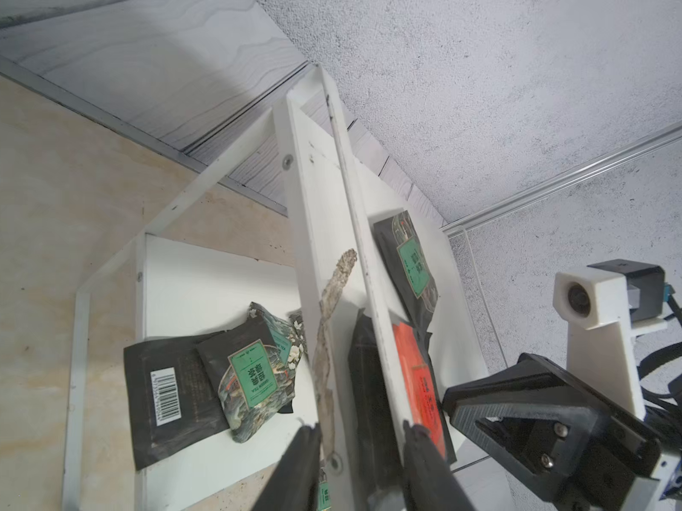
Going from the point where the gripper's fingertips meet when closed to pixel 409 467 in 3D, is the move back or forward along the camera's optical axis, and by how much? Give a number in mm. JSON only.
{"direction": "back", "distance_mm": 22}

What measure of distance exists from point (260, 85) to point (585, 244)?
0.796 m

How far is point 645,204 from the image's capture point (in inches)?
25.19

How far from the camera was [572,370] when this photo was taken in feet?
0.633

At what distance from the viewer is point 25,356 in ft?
0.907

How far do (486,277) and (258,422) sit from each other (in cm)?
75.7

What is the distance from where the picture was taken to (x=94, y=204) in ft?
1.199

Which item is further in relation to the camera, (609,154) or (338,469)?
(609,154)

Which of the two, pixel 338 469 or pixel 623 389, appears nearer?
pixel 338 469

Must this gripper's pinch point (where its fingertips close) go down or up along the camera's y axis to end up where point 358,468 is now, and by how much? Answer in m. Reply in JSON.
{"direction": "down", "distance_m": 0.020}

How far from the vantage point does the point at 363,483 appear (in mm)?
104

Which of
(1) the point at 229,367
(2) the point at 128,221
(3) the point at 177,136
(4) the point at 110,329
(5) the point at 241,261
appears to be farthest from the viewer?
(3) the point at 177,136

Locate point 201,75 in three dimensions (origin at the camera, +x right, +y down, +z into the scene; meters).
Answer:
(-0.176, -0.214, 0.384)

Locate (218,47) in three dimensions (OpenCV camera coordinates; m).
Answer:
(-0.145, -0.230, 0.359)

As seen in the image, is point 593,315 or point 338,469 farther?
point 593,315

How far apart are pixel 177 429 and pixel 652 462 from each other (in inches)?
11.38

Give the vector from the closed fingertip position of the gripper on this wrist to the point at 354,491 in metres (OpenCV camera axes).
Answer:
(0.001, 0.025, 0.008)

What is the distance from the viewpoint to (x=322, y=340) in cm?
11.7

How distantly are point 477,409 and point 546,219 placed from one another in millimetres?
775

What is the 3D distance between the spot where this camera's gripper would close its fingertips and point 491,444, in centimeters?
12.7

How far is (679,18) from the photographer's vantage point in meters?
0.425

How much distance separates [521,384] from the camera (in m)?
0.181

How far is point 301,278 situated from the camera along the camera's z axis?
13.0 cm

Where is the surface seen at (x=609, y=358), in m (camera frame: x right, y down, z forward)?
(0.164, 0.058, 0.165)

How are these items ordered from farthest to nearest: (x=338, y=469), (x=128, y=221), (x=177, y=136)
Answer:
(x=177, y=136) → (x=128, y=221) → (x=338, y=469)

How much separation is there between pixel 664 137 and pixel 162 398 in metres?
1.015

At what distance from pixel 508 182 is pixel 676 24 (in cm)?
35.3
